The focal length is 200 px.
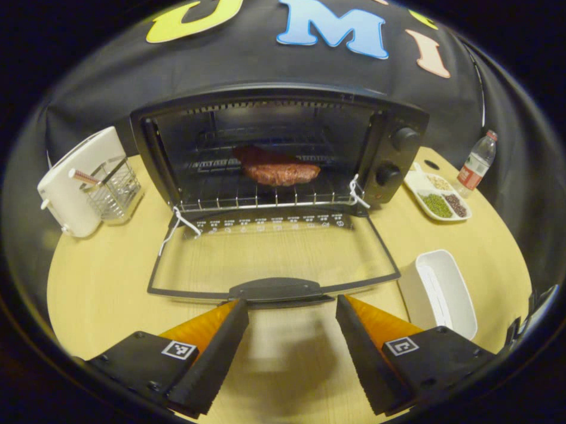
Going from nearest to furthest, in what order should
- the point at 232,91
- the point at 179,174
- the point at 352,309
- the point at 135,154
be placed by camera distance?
the point at 352,309, the point at 232,91, the point at 179,174, the point at 135,154

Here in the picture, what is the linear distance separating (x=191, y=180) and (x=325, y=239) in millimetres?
227

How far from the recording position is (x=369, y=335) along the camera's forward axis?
0.253ft

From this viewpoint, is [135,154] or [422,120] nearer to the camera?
[422,120]

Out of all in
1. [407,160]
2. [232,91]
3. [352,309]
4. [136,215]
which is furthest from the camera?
[136,215]

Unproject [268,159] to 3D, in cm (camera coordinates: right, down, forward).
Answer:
(-2.0, -8.2, 25.0)

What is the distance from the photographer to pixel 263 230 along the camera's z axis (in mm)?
262

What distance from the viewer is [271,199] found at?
250 mm

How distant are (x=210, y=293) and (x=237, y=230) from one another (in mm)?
116

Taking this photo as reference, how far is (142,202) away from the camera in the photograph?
0.308 meters

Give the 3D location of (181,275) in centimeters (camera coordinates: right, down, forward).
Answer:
(-12.7, 8.9, 20.3)

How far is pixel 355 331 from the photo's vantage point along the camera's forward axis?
8.7 cm

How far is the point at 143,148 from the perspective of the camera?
165mm

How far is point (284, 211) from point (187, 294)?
0.185 m

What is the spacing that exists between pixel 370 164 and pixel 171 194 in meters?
0.272

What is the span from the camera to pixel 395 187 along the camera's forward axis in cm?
23.8

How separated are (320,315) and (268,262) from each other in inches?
3.74

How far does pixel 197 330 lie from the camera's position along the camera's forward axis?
0.284 ft

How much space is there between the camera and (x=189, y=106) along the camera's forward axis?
0.141m

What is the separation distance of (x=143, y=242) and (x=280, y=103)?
29.2cm

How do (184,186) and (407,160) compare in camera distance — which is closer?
(407,160)

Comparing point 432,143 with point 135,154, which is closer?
point 135,154

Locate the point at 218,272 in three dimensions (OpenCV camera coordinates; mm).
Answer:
(-79, 83, 212)
